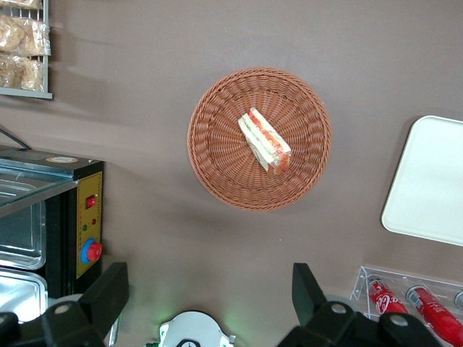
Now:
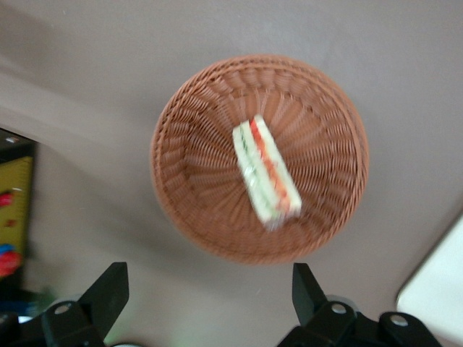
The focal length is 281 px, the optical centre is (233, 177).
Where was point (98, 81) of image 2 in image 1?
[142, 110]
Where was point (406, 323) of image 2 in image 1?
on the gripper
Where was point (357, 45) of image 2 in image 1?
[305, 52]
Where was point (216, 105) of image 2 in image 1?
[223, 107]
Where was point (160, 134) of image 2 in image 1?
[192, 131]
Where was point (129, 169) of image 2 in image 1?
[171, 166]
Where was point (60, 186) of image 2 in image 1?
[123, 191]
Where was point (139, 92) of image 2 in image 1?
[171, 111]
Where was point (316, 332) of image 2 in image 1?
on the gripper
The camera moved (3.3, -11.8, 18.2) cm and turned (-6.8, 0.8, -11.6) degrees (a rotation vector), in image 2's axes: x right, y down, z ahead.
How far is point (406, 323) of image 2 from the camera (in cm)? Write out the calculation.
Same point in image 1: it moves with the camera, so can't triangulate
Depth by eye: about 9.2 cm
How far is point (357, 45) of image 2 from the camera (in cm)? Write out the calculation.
Same point in image 1: (305, 52)
Lens distortion: small
Without the rotation = (305, 52) rotated by (6.8, -0.8, 11.6) degrees = (333, 29)
Parallax in x = 333 - 357 = -24 px
Pixels from centre = 333 - 233 = 100 px
Depth = (focal length * move right - pixels from centre * move ahead) / parallax = (281 * 3.3 - 100 * 18.2) / (-24) = (927.3 - 1820) / (-24) = -892.7 / (-24) = 37.2 cm
